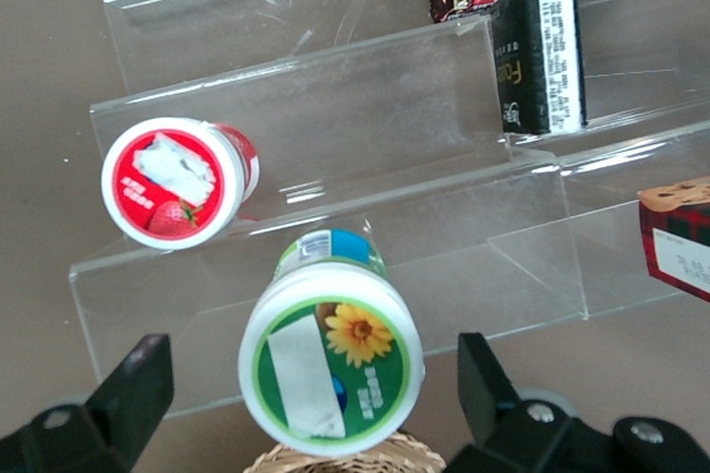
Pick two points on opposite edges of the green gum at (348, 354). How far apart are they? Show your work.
Real span ≈ 5.4 cm
Opposite edges: (256, 305), (418, 392)
Span in pixels = √((418 - 256)² + (392 - 305)²) = 184 px
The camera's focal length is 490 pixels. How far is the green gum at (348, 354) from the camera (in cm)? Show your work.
Depth = focal length · real span / span in pixels = 490 · 5.4 / 184 = 14.4 cm
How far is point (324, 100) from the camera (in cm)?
28.2
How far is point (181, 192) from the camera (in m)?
0.197
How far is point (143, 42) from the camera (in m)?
0.358
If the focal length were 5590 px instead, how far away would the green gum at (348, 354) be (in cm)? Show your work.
Depth = focal length · real span / span in pixels = 5590 · 5.4 / 184 = 164.1 cm
